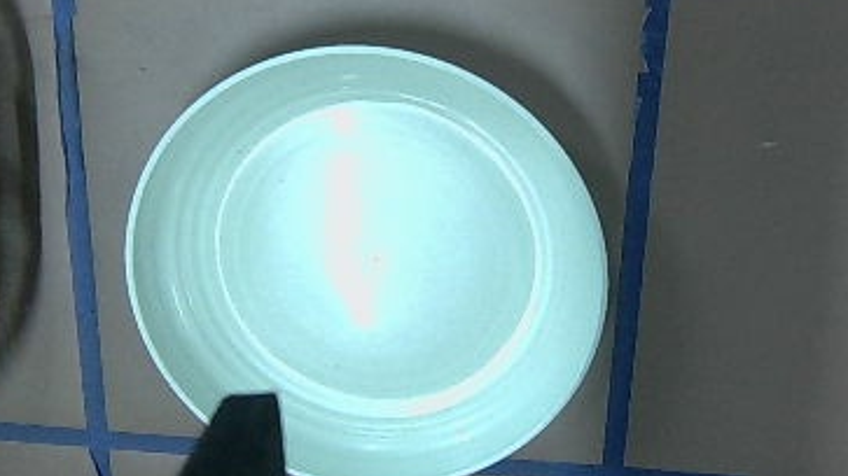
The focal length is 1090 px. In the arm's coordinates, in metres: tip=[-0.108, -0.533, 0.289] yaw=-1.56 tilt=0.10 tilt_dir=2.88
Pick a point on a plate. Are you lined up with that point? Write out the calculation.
Plate: pixel (363, 241)
Where the gripper would land: (593, 42)
Offset right in the image: about -0.097 m
Offset up in the image: about -0.082 m
Image right, in the arm's axes = (cos(yaw), sin(yaw)) = (cos(-1.56), sin(-1.56)) = (0.011, -1.000)
Image up, in the arm's axes = (-sin(yaw), cos(yaw)) = (1.000, 0.011)
Move = offset right * image right + offset up * image up = -0.097 * (0.011, -1.000) + (-0.082) * (1.000, 0.011) = (-0.083, 0.096) m
New position = tip + move = (-0.108, -0.533) + (-0.083, 0.096) = (-0.191, -0.437) m
Distance to move = sqrt((-0.083)^2 + 0.096^2) = 0.127 m
Lined up (within 0.02 m)? 0.127 >= 0.02, so no
